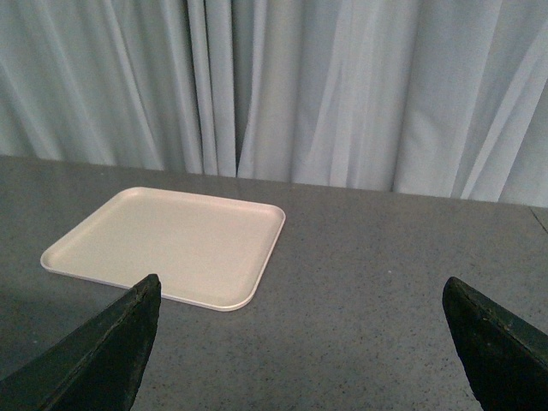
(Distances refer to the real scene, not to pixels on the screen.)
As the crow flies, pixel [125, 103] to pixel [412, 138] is fifty-five centimetres.
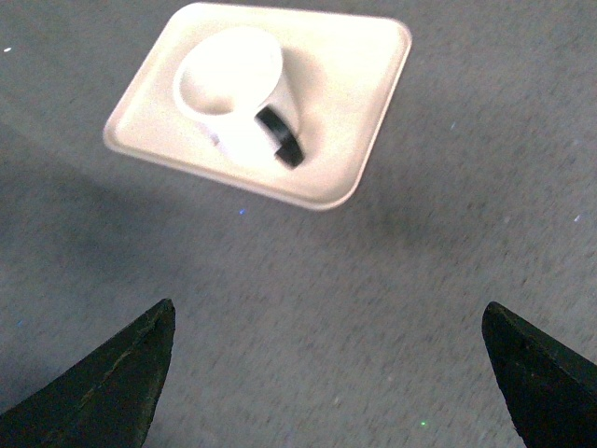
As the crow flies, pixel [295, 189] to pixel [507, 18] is twenty-eight centimetres.
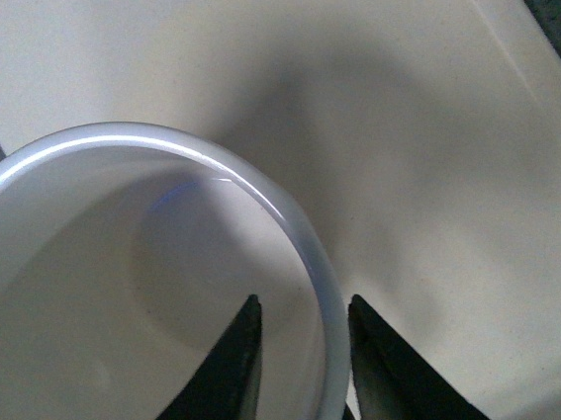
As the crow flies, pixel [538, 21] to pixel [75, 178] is eighteen centimetres.
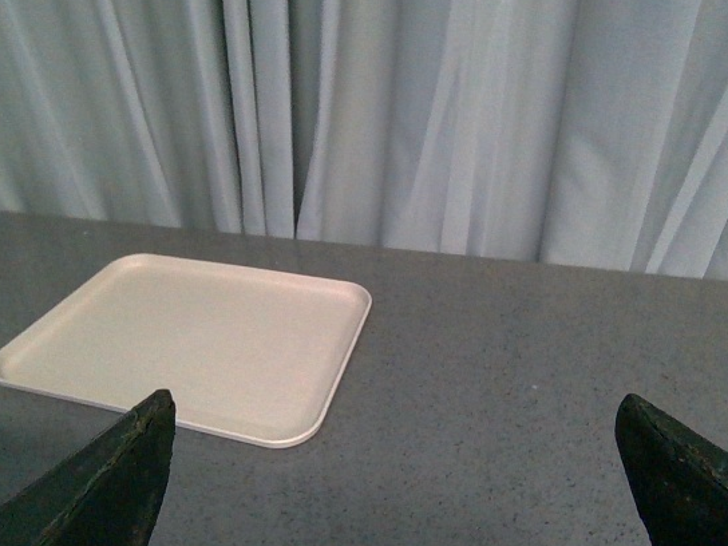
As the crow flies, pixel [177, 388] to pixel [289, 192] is thirty centimetres.
